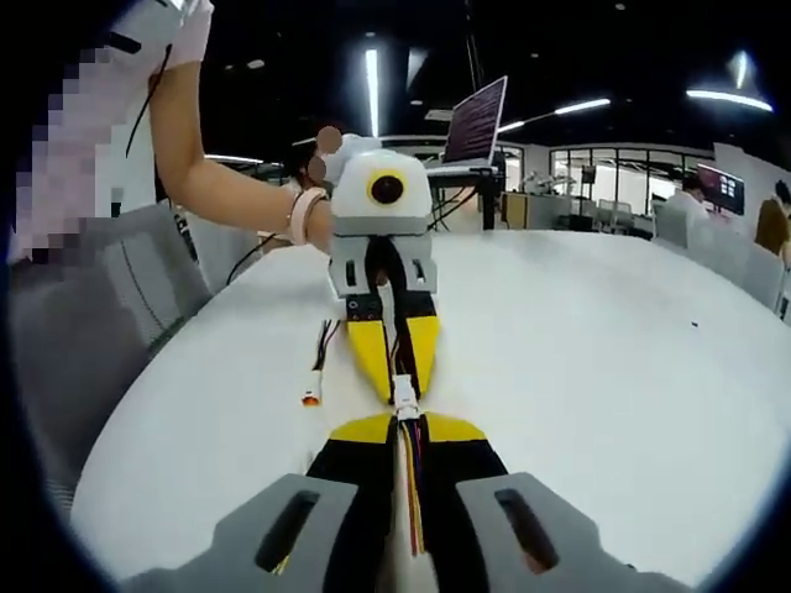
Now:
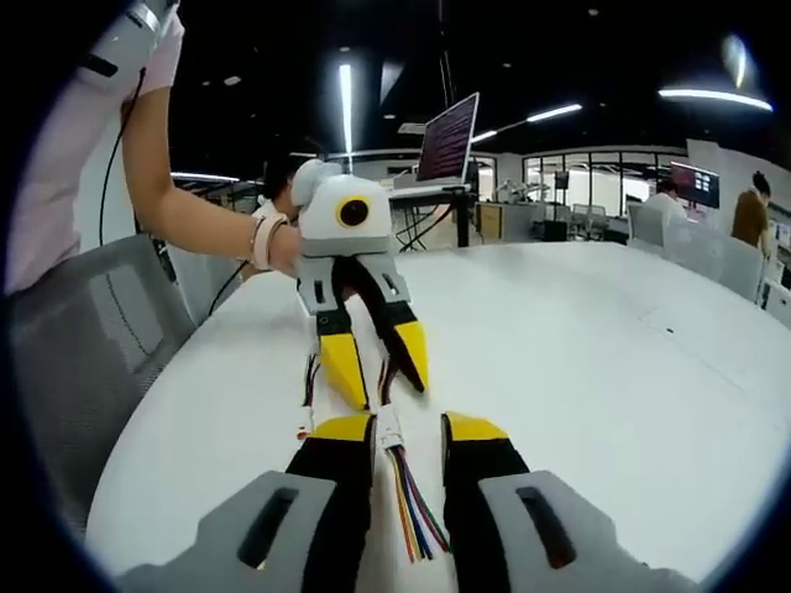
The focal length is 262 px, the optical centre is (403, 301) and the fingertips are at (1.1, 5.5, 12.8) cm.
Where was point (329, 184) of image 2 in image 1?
[361, 159]
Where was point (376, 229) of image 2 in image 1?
[411, 208]
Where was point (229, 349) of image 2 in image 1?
[244, 318]
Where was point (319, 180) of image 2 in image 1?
[350, 155]
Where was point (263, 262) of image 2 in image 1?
[299, 237]
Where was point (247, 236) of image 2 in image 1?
[284, 210]
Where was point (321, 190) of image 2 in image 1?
[353, 165]
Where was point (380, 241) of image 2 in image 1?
[415, 222]
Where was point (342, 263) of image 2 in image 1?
[376, 245]
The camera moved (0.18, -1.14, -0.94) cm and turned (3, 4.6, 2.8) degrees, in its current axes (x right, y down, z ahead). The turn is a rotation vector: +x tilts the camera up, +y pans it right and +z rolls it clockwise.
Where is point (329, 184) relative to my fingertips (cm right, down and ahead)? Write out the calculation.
Same point in image 1: (361, 159)
Lens distortion: too large to triangulate
Depth by eye ≈ 18.4 cm
Right of the camera ≈ -5.8 cm
Down from the camera ≈ -9.2 cm
From the fingertips = (right, down, depth) − fingertips = (-5.8, -9.2, 18.4) − (1.1, 5.5, 12.8) = (-6.9, -14.7, 5.6) cm
Between the fingers? no
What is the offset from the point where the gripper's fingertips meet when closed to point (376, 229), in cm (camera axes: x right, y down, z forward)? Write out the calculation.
Same point in image 1: (411, 208)
Lens distortion: too large to triangulate
Depth by eye ≈ 21.3 cm
Right of the camera ≈ -2.3 cm
Down from the camera ≈ -6.1 cm
From the fingertips = (right, down, depth) − fingertips = (-2.3, -6.1, 21.3) − (1.1, 5.5, 12.8) = (-3.4, -11.6, 8.5) cm
Between the fingers? no
